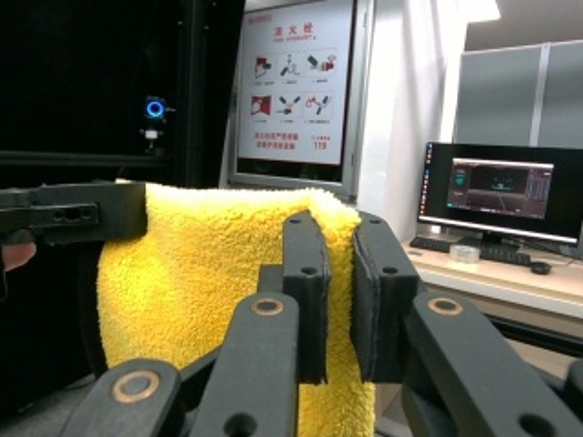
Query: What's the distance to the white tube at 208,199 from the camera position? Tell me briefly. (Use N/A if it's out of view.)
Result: N/A
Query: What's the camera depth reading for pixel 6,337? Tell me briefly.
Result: The camera is separated from pixel 6,337 by 1.36m.
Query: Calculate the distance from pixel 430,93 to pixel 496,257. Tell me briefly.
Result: A string stretched from pixel 430,93 to pixel 496,257 would measure 0.75m.
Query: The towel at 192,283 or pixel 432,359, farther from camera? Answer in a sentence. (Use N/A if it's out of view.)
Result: In terms of distance to the camera, between the towel at 192,283 and pixel 432,359 the larger belongs to the towel at 192,283.
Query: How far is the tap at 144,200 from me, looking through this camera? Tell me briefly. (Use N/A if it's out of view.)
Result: N/A
